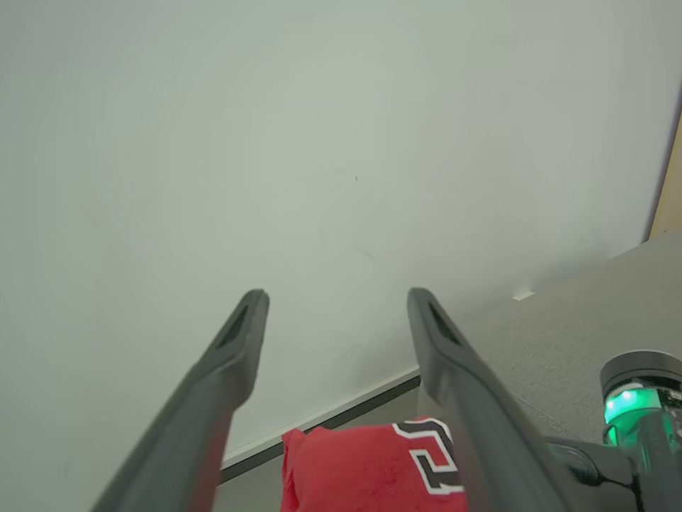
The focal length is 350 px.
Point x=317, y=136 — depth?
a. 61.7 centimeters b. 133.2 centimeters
a
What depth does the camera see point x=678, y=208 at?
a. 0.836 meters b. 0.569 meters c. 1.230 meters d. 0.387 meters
c
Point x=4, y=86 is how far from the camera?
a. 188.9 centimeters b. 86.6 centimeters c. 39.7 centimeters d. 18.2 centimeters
c
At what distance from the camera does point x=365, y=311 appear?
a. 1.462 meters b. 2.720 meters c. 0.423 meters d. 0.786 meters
d
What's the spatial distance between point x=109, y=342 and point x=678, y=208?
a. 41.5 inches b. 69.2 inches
b
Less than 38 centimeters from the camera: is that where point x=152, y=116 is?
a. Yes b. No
b
